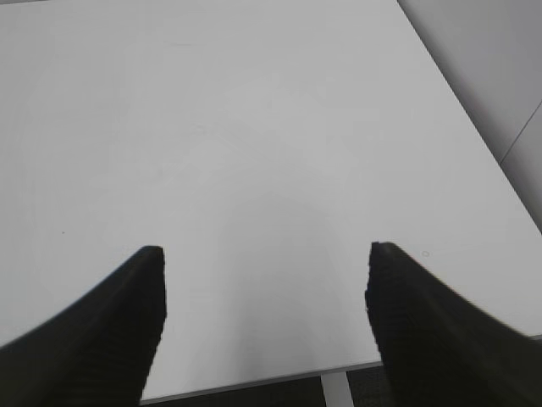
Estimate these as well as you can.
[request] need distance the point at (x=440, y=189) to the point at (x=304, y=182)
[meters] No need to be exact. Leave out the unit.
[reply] 0.14
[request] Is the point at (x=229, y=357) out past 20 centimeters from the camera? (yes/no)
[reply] yes
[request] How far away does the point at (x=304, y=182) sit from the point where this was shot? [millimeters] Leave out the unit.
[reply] 442
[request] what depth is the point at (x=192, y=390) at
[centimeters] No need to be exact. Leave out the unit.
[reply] 32
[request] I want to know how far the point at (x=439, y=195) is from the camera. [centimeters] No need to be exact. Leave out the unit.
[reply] 43
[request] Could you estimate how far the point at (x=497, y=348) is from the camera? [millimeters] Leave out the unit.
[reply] 70
